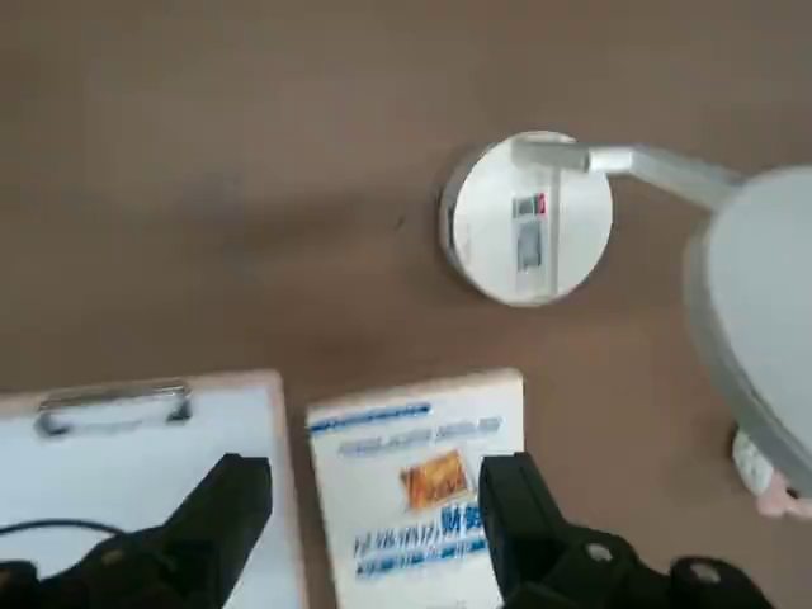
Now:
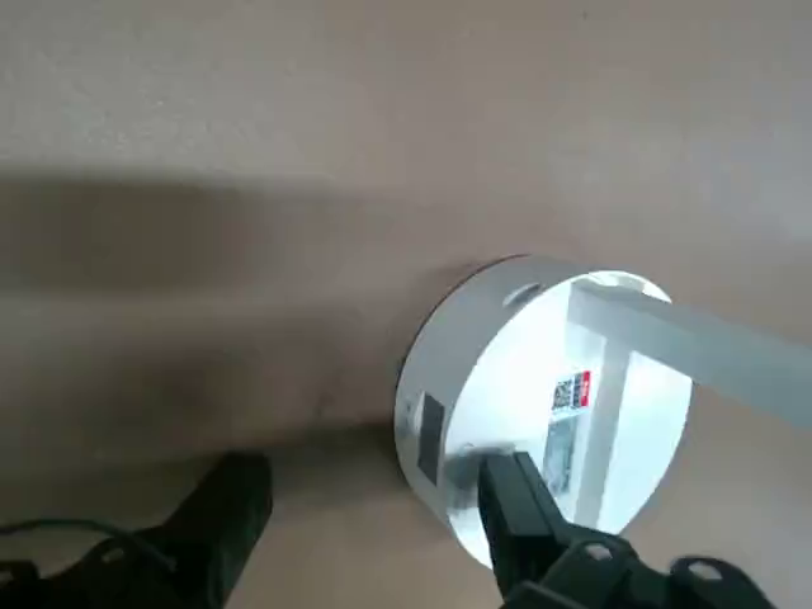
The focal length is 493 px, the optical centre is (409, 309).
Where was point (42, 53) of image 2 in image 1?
[278, 78]
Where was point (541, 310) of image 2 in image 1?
[497, 155]
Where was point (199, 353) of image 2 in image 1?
[344, 196]
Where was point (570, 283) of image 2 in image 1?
[511, 140]
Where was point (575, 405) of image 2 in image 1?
[536, 213]
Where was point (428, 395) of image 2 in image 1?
[449, 207]
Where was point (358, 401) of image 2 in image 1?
[420, 220]
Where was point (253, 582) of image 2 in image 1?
[379, 312]
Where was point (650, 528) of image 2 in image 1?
[635, 316]
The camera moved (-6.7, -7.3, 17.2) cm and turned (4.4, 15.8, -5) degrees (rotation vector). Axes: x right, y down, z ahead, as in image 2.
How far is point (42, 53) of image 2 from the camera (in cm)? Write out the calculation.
Same point in image 1: (278, 78)
Lens distortion: small
With the camera's turn undone = (278, 78) rotated by (-4.4, -15.8, 5) degrees = (147, 82)
Disparity in x = 147 - 42 = 105 px
Pixels from centre = 147 - 409 = -262 px
Depth = (focal length * move right - pixels from centre * move ahead) / disparity = (493 * (-6.7) - (-262) * 17.2) / 105 = (-3303.1 - (-4506.4)) / 105 = 1203.3 / 105 = 11.5 cm
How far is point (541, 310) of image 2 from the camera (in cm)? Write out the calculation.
Same point in image 1: (497, 155)
Lens distortion: small
With the camera's turn undone = (497, 155) rotated by (-4.4, -15.8, 5) degrees = (371, 200)
Disparity in x = 371 - 541 = -170 px
Pixels from centre = 371 - 409 = -38 px
Depth = (focal length * move right - pixels from centre * move ahead) / disparity = (493 * (-6.7) - (-38) * 17.2) / (-170) = (-3303.1 - (-653.6)) / (-170) = -2649.5 / (-170) = 15.6 cm
